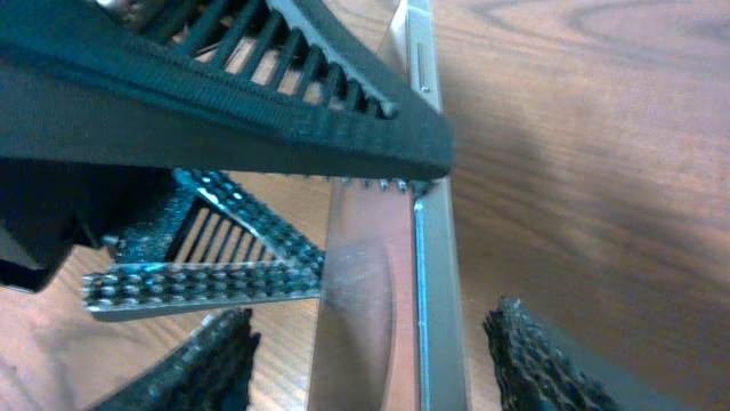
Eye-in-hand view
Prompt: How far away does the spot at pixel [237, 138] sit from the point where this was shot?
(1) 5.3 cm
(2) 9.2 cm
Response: (1)

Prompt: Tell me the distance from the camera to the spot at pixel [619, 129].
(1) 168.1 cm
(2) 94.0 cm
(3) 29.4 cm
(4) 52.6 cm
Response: (3)

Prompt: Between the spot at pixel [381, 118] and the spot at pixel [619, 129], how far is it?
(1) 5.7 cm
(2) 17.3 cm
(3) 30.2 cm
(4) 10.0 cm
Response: (3)

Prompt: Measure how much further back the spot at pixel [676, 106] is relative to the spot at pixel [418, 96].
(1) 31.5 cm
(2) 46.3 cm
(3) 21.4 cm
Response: (3)

